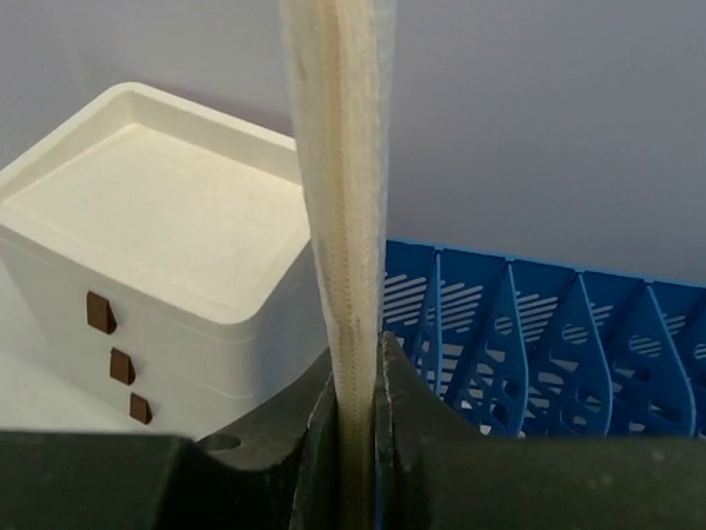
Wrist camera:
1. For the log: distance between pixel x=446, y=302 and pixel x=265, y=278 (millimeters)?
141 mm
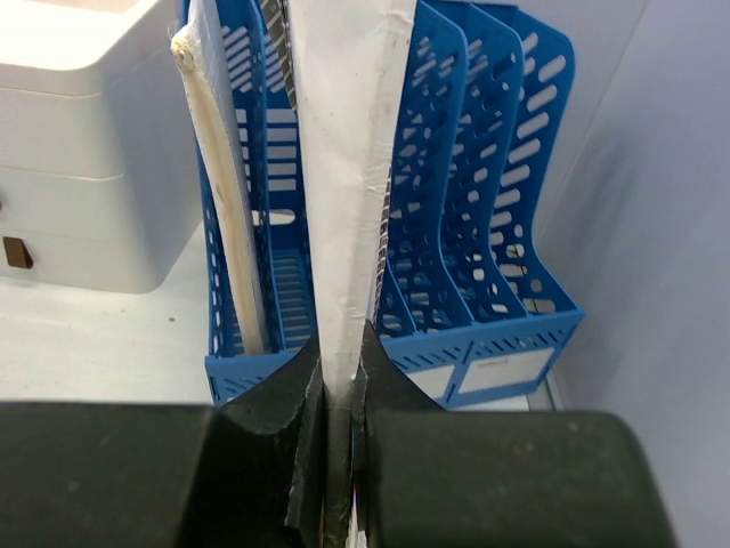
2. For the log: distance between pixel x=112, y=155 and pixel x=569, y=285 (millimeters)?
505 mm
